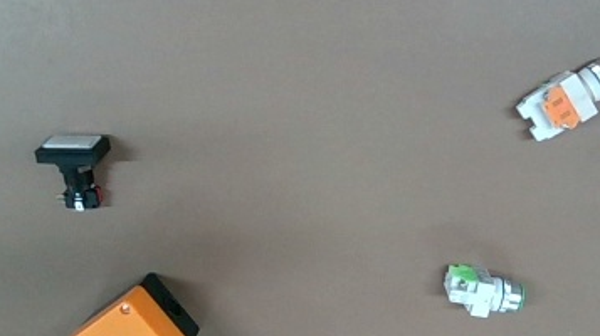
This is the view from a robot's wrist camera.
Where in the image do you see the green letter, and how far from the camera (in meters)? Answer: I can't spot any green letter.
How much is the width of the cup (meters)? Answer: No cup in view, so I can't say.
